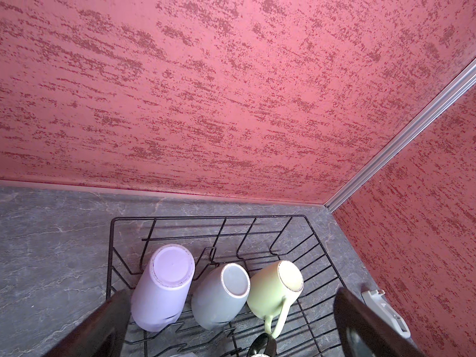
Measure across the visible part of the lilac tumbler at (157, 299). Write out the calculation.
Real size: about 13.9 cm
Edges: (144, 329), (183, 246)
Apparent size = sqrt((183 - 144)^2 + (329 - 246)^2) = 92 px
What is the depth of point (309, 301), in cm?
52.4
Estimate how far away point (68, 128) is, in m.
0.380
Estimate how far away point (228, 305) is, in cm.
31.2
